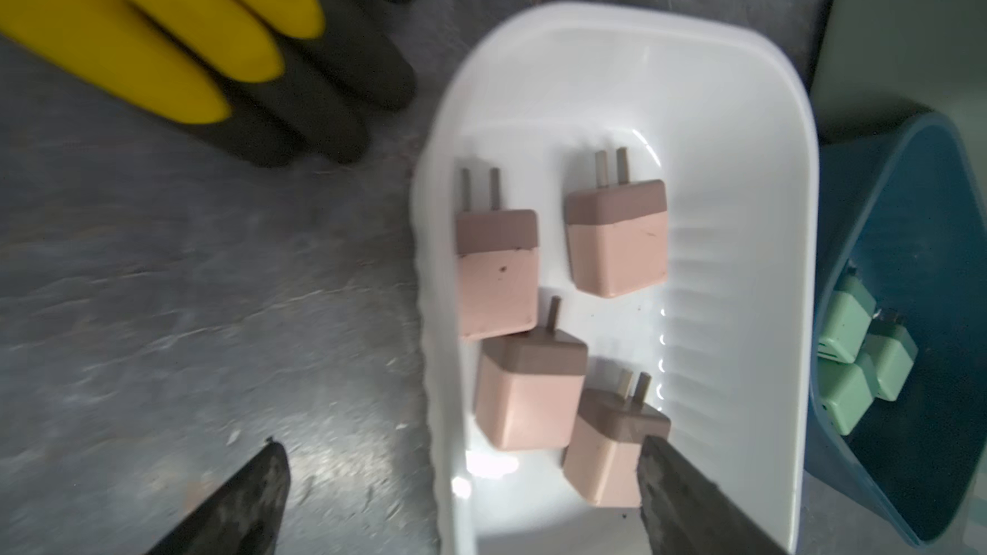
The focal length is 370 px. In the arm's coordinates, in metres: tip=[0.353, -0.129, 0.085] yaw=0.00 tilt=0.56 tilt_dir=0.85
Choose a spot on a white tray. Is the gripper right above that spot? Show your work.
White tray: at (740, 262)
Where the gripper would land: (394, 381)
Error right in the picture: about 0.162 m
Error up in the picture: about 0.046 m
Picture right, in the arm's axes = (cos(yaw), sin(yaw)) = (cos(0.00), sin(0.00)) = (1.000, 0.000)
Picture up, in the arm's axes = (-sin(yaw), cos(yaw)) = (0.000, 1.000)
Move = error right * picture right + error up * picture up = 0.162 * (1.000, 0.000) + 0.046 * (0.000, 1.000) = (0.162, 0.046) m
Target = tip + move = (0.353, -0.129) + (0.162, 0.046) = (0.515, -0.083) m
Length of the move = sqrt(0.162^2 + 0.046^2) = 0.168 m
Lined up (within 0.02 m)? 0.168 >= 0.02, so no
